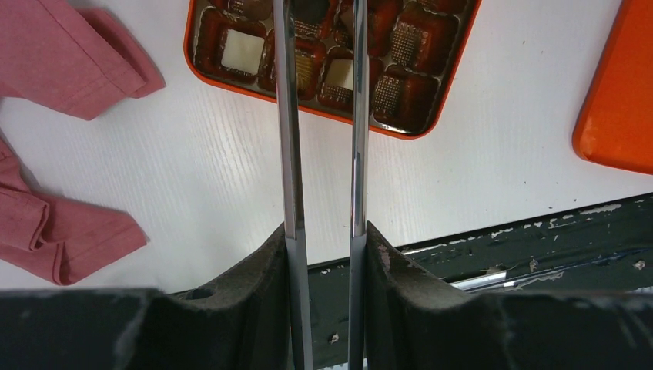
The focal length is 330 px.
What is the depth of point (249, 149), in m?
0.291
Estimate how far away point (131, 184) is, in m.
0.286
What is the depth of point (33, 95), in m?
0.240
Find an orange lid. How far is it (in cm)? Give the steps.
Pixel: (613, 132)
Endpoints: (612, 25), (612, 166)
Apparent size = 166 - 25 = 141 px
Real size: about 13.3 cm
Distance from the camera = focal length * real size / apparent size = 330 * 13.3 / 141 = 31.1 cm
